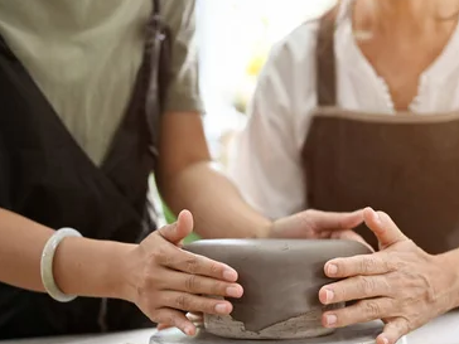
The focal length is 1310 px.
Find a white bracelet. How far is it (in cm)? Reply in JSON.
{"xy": [48, 263], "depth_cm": 138.2}
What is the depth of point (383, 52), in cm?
180.8
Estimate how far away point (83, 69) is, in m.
1.615
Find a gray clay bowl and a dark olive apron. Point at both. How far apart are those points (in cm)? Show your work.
Gray clay bowl: pixel (276, 274), depth ≈ 124.2 cm
Dark olive apron: pixel (409, 154), depth ≈ 179.2 cm
Difference across the image ≈ 20.7 cm
Depth difference = 179.2 - 124.2 = 55.0 cm
Straight-line distance = √(difference across the image² + depth difference²) = √(20.7² + 55.0²) = 58.8 cm
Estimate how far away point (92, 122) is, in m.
1.635
